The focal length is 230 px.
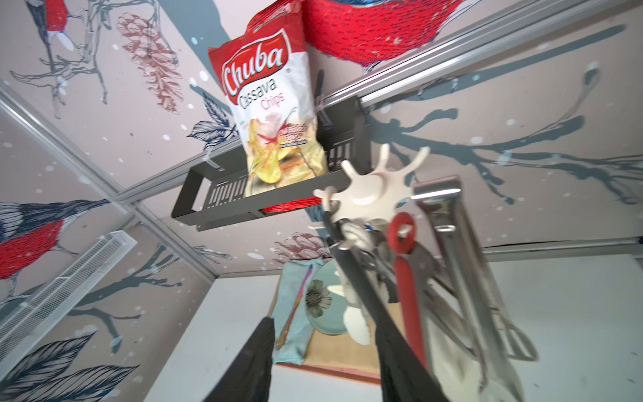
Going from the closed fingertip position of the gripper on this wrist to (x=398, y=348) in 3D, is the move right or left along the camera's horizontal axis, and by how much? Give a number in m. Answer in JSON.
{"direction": "right", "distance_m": 0.024}

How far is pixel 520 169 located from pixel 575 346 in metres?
0.272

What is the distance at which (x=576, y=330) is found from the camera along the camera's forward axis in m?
0.353

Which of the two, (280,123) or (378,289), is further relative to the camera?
(280,123)

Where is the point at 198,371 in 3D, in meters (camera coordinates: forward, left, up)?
(0.624, 0.344, -0.447)

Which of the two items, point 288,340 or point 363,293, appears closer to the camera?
point 363,293

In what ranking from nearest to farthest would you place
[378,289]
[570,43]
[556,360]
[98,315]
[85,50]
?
[378,289]
[570,43]
[556,360]
[85,50]
[98,315]

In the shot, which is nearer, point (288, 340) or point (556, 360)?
point (556, 360)

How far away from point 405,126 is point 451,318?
329 mm

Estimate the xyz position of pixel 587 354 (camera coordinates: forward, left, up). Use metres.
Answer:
(0.332, -0.391, -0.215)

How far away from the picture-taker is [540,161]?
40.3 centimetres

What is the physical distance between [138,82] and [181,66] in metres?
0.124

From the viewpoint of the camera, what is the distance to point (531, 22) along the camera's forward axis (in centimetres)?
24.7

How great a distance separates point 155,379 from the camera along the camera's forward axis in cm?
72.5

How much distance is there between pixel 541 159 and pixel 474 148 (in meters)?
0.112

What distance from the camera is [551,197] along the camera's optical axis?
435 mm

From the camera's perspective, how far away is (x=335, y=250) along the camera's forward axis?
180 millimetres

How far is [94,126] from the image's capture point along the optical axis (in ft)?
1.912

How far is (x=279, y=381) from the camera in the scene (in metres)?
0.507

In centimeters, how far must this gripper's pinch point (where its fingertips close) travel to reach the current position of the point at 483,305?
12.6

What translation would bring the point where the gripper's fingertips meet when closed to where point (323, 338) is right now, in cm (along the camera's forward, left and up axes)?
(42.3, -0.1, -25.0)

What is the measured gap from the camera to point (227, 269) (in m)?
0.896

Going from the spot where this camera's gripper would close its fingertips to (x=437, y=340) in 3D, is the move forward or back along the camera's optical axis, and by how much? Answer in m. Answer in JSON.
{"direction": "forward", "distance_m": 0.077}

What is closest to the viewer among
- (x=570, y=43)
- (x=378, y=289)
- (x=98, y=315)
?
(x=378, y=289)

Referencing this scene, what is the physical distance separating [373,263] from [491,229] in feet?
1.589

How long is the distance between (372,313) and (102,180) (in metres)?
0.879

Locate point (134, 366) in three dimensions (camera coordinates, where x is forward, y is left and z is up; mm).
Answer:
(687, 575, -478)
